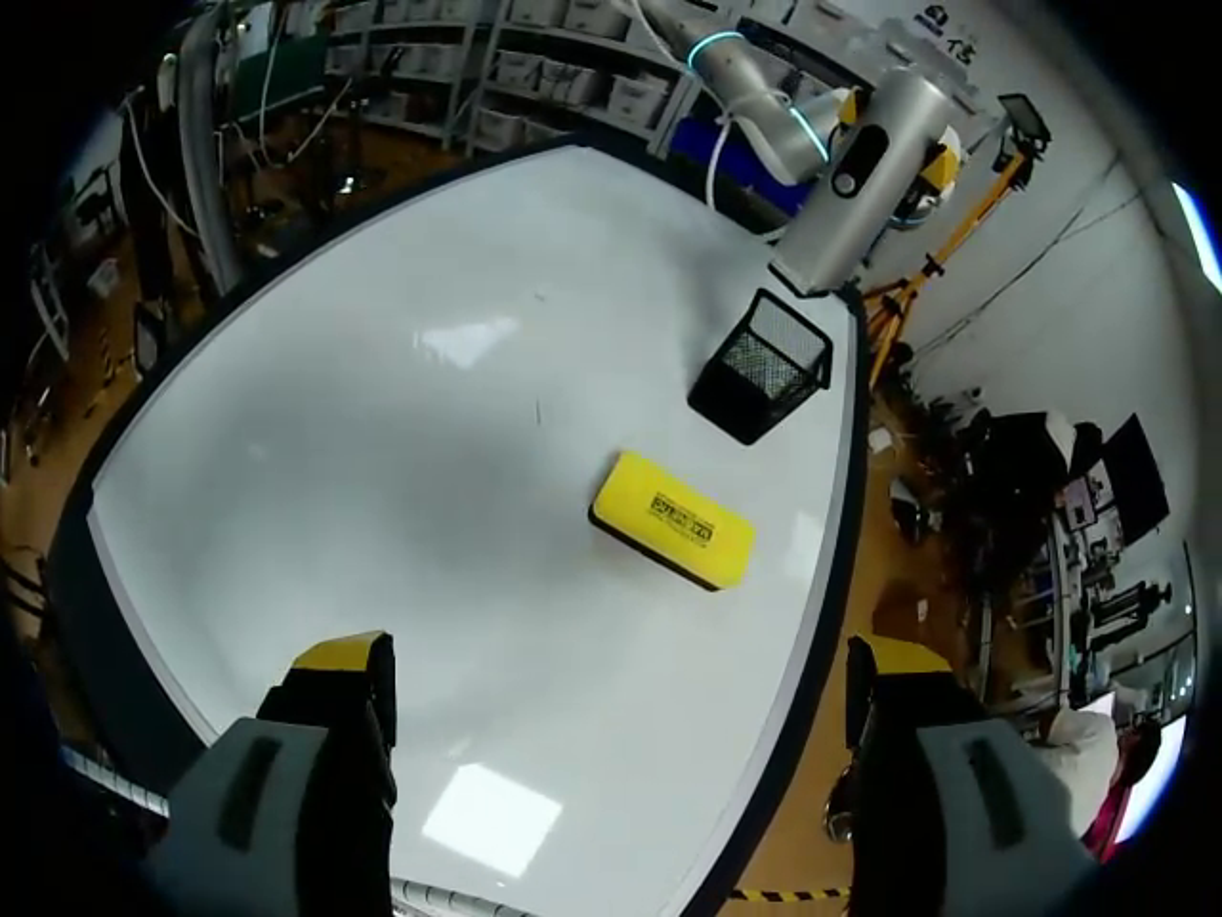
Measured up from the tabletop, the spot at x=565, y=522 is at 0 mm.
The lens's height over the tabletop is 244 mm.
